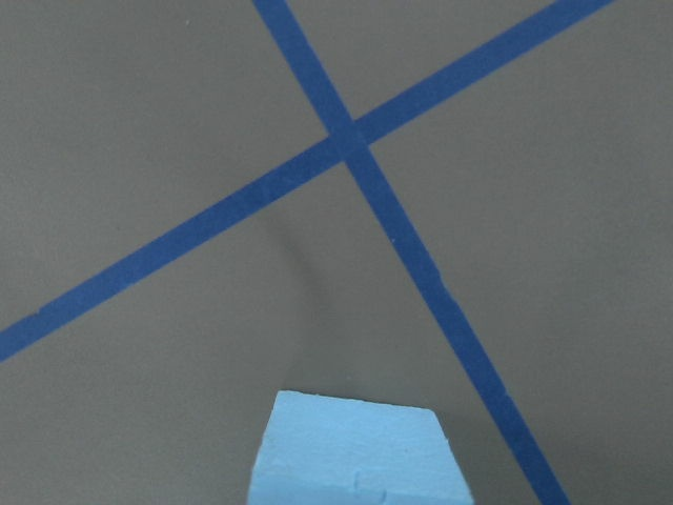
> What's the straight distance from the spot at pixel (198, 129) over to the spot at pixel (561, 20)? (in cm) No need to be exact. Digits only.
13
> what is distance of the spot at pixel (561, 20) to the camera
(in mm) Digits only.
172
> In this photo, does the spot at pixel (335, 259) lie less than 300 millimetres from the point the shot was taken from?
yes
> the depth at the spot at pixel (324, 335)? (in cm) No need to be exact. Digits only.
19
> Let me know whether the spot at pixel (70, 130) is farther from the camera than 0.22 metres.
no
